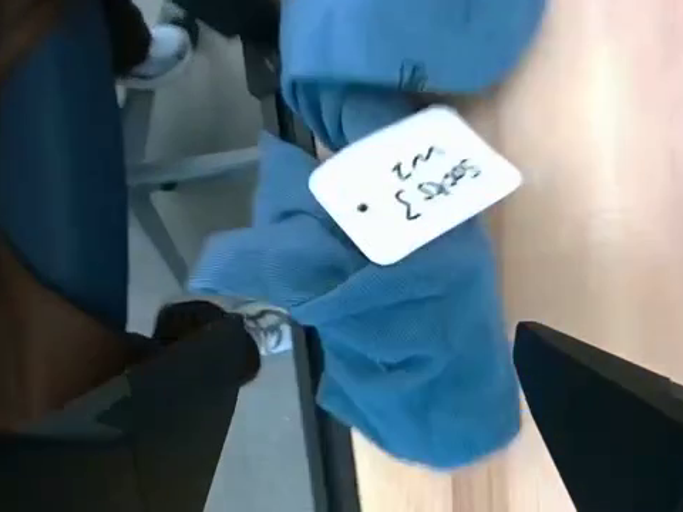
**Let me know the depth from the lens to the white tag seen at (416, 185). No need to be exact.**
0.12 m

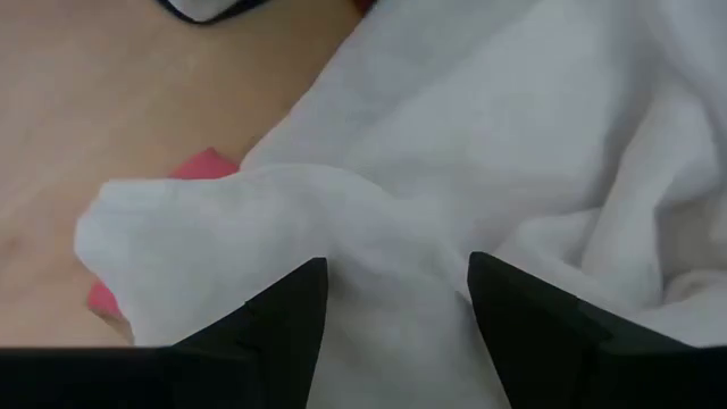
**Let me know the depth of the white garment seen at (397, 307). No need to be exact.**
0.12 m

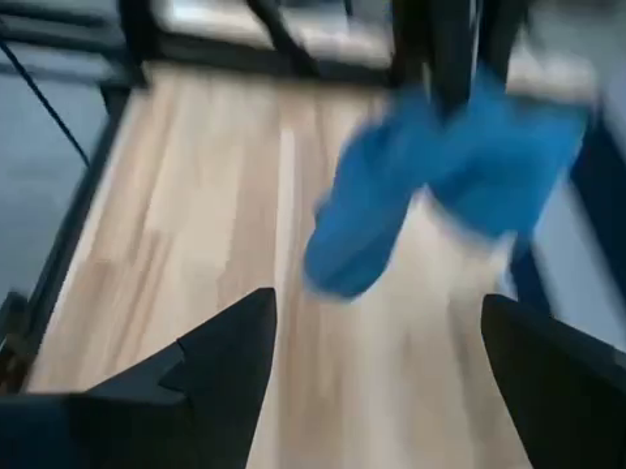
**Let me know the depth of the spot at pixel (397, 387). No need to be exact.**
0.37 m

